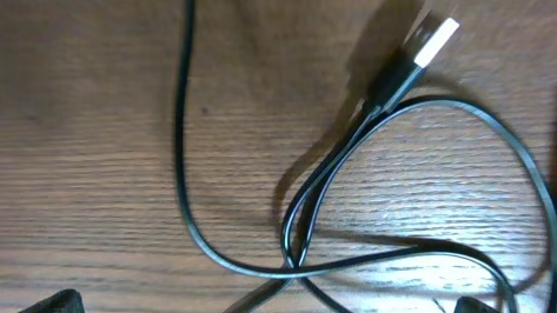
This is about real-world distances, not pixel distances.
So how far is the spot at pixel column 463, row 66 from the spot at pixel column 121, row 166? 12.1 cm
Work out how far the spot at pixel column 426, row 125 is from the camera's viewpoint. 12.9 cm
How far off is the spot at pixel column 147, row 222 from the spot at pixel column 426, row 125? 10.6 cm
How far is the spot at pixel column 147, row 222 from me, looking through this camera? 14.2 cm
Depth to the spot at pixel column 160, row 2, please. 12.2 cm
